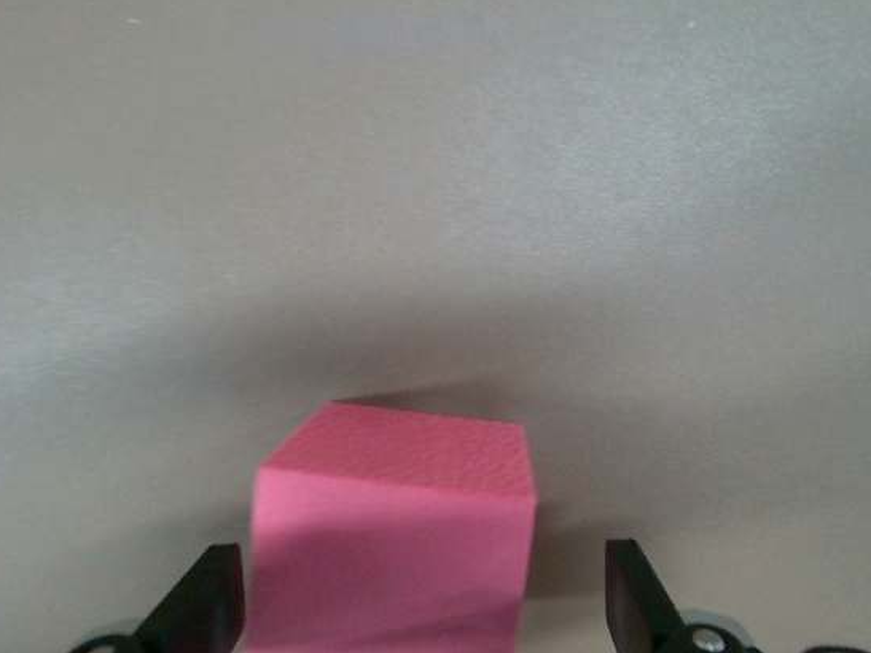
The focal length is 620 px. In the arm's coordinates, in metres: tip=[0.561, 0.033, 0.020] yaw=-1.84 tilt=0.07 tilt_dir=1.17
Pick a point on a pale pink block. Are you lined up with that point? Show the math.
Pale pink block: pixel (394, 521)
Spot straight below the gripper: (426, 550)
Error right in the image ≈ -0.002 m
Error up in the image ≈ 0.022 m
Image right, in the arm's axes = (cos(yaw), sin(yaw)) = (cos(-1.84), sin(-1.84)) = (-0.266, -0.964)
Image up, in the arm's axes = (-sin(yaw), cos(yaw)) = (0.964, -0.266)
Move = error right × image right + error up × image up = -0.002 × (-0.266, -0.964) + 0.022 × (0.964, -0.266) = (0.022, -0.004) m
Goal = tip + move = (0.561, 0.033) + (0.022, -0.004) = (0.583, 0.029) m
Distance to move = √(0.022² + (-0.004)²) = 0.022 m
Lined up (within 0.02 m)? 0.022 ≥ 0.02, so no
